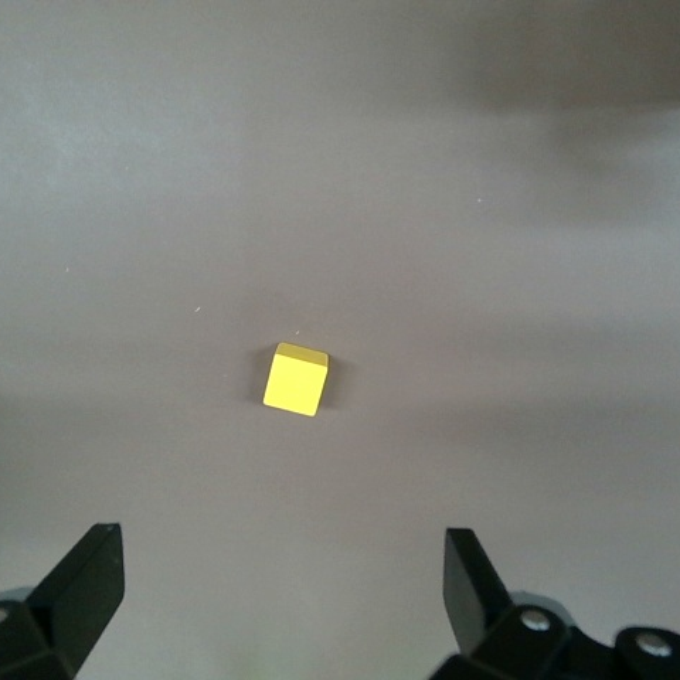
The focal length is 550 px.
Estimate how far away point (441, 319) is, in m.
0.53
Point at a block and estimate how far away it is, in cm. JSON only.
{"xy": [295, 377], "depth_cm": 49.9}
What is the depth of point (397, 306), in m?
0.53
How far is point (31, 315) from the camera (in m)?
0.54
